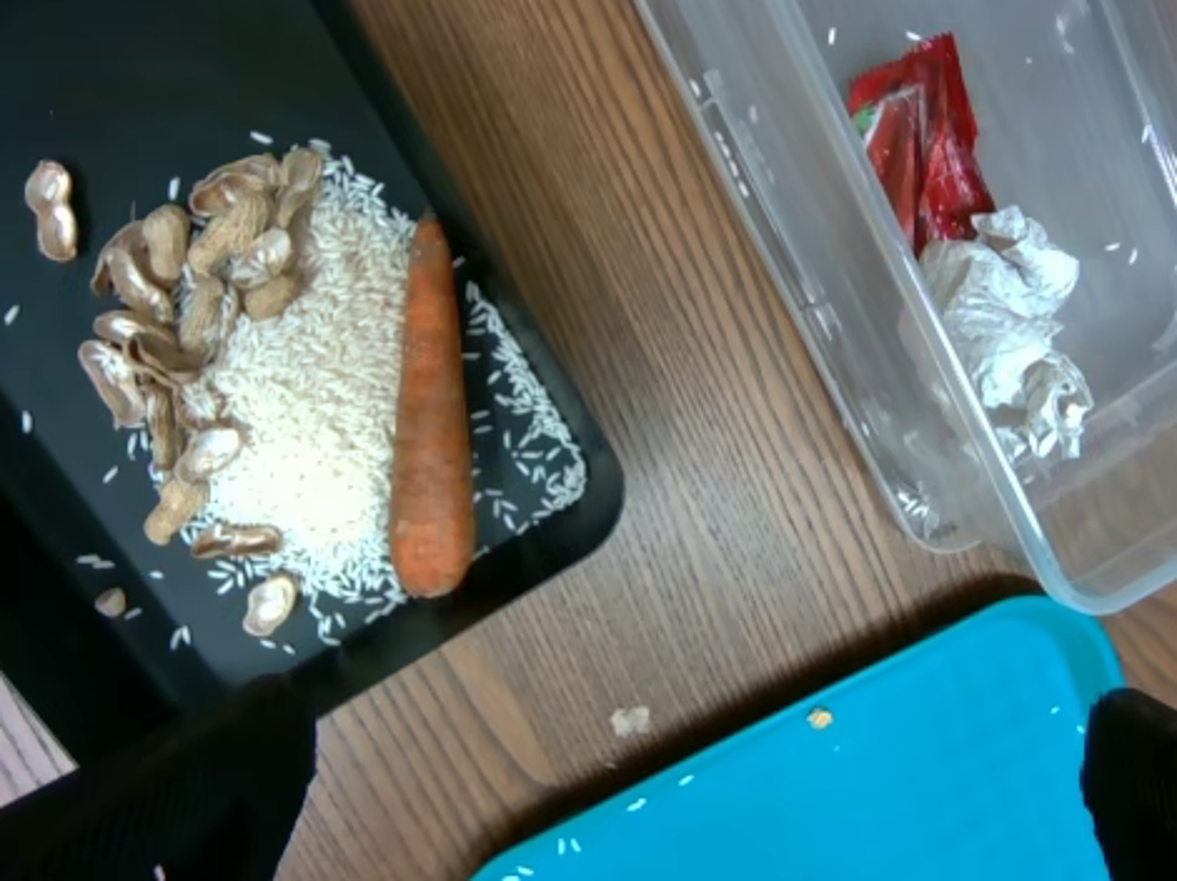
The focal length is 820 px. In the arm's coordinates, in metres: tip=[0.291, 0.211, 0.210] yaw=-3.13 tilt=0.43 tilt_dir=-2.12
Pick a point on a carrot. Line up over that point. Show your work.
Carrot: pixel (429, 516)
Where the gripper would land: (563, 471)
Error right in the picture ≈ -0.045 m
Error up in the picture ≈ -0.009 m
Picture right, in the arm's axes = (cos(yaw), sin(yaw)) = (cos(-3.13), sin(-3.13)) = (-1.000, -0.012)
Picture up, in the arm's axes = (-sin(yaw), cos(yaw)) = (0.012, -1.000)
Move = error right × picture right + error up × picture up = -0.045 × (-1.000, -0.012) + (-0.009) × (0.012, -1.000) = (0.045, 0.010) m
Target = tip + move = (0.291, 0.211) + (0.045, 0.010) = (0.336, 0.221) m
Distance to move = √(0.045² + 0.010²) = 0.046 m
Already lined up (within 0.02 m)? 0.046 ≥ 0.02, so no
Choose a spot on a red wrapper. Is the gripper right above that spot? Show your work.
Red wrapper: pixel (907, 93)
Where the gripper would land: (563, 471)
Error right in the picture ≈ 0.120 m
Error up in the picture ≈ 0.138 m
Picture right, in the arm's axes = (cos(yaw), sin(yaw)) = (cos(-3.13), sin(-3.13)) = (-1.000, -0.012)
Picture up, in the arm's axes = (-sin(yaw), cos(yaw)) = (0.012, -1.000)
Move = error right × picture right + error up × picture up = 0.120 × (-1.000, -0.012) + 0.138 × (0.012, -1.000) = (-0.118, -0.139) m
Target = tip + move = (0.291, 0.211) + (-0.118, -0.139) = (0.173, 0.072) m
Distance to move = √((-0.118)² + (-0.139)²) = 0.182 m
Lined up (within 0.02 m)? 0.182 ≥ 0.02, so no
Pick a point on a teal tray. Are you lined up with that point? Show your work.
Teal tray: pixel (917, 792)
Where the gripper would land: (563, 471)
Error right in the picture ≈ 0.151 m
Error up in the picture ≈ -0.145 m
Picture right, in the arm's axes = (cos(yaw), sin(yaw)) = (cos(-3.13), sin(-3.13)) = (-1.000, -0.012)
Picture up, in the arm's axes = (-sin(yaw), cos(yaw)) = (0.012, -1.000)
Move = error right × picture right + error up × picture up = 0.151 × (-1.000, -0.012) + (-0.145) × (0.012, -1.000) = (-0.153, 0.143) m
Target = tip + move = (0.291, 0.211) + (-0.153, 0.143) = (0.138, 0.354) m
Distance to move = √((-0.153)² + 0.143²) = 0.209 m
Lined up (within 0.02 m)? 0.209 ≥ 0.02, so no
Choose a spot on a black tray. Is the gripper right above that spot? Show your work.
Black tray: pixel (116, 76)
Where the gripper would land: (563, 471)
Error right in the picture ≈ -0.141 m
Error up in the picture ≈ 0.129 m
Picture right, in the arm's axes = (cos(yaw), sin(yaw)) = (cos(-3.13), sin(-3.13)) = (-1.000, -0.012)
Picture up, in the arm's axes = (-sin(yaw), cos(yaw)) = (0.012, -1.000)
Move = error right × picture right + error up × picture up = -0.141 × (-1.000, -0.012) + 0.129 × (0.012, -1.000) = (0.143, -0.127) m
Target = tip + move = (0.291, 0.211) + (0.143, -0.127) = (0.434, 0.084) m
Distance to move = √(0.143² + (-0.127)²) = 0.191 m
Lined up (within 0.02 m)? 0.191 ≥ 0.02, so no
